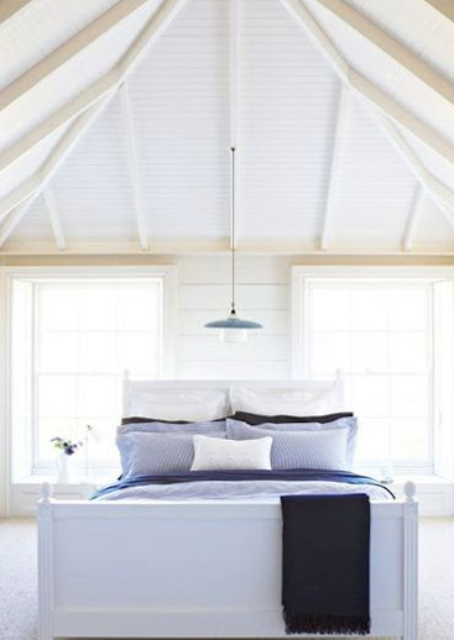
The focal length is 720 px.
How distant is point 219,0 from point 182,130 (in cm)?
105

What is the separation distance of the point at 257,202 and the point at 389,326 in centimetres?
184

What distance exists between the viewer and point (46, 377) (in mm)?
6680

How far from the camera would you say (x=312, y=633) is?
318 cm

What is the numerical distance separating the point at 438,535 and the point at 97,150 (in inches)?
155

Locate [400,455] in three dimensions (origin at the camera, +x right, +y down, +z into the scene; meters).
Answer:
(1.61, 1.26, 6.64)

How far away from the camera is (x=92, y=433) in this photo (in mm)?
5953

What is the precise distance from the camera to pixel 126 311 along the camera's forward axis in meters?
6.76

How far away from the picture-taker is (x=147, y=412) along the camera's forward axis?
17.9ft

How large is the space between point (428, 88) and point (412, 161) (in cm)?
126

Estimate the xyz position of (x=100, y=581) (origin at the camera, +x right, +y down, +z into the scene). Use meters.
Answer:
(-0.58, 1.20, 3.28)

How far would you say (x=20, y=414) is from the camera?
6.38 m

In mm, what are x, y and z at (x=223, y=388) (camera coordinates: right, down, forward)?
(-30, 552, 5766)

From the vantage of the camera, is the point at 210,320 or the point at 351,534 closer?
the point at 351,534

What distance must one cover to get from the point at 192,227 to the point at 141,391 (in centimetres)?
145

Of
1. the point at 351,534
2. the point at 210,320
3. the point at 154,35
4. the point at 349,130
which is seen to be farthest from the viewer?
the point at 210,320

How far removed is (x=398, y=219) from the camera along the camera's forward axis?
603 centimetres

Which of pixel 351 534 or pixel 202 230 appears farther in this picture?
pixel 202 230

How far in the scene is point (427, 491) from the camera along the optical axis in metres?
6.13

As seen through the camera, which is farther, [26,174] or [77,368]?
[77,368]

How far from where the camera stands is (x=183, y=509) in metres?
3.27

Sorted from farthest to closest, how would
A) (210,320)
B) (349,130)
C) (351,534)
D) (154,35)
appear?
(210,320)
(349,130)
(154,35)
(351,534)

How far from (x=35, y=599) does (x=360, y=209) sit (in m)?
3.82
